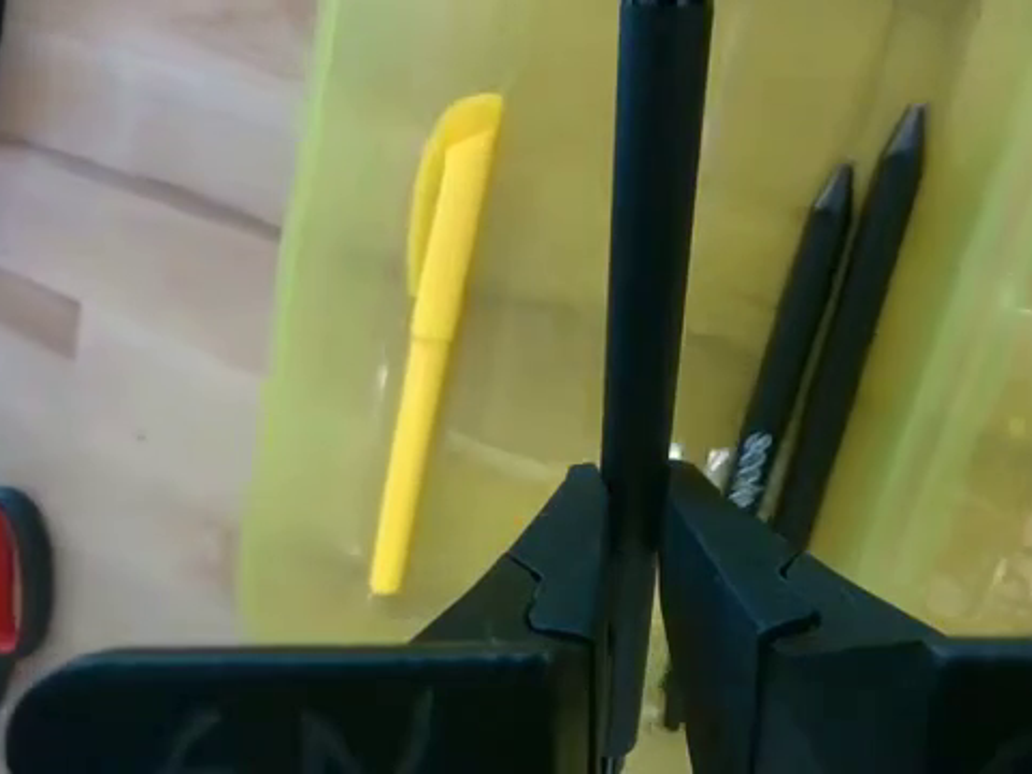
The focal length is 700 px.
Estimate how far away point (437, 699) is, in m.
0.034
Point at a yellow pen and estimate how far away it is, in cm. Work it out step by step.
Pixel: (456, 160)
Edges: (369, 578), (469, 97)
Apparent size = sqrt((469 - 369)^2 + (578 - 97)^2) = 491 px
Physical size: about 13.5 cm
Distance from the camera = focal length * physical size / apparent size = 700 * 13.5 / 491 = 19.2 cm
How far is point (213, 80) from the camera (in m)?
0.217
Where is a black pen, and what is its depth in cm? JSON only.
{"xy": [891, 196], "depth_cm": 14.7}
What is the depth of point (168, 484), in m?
0.245
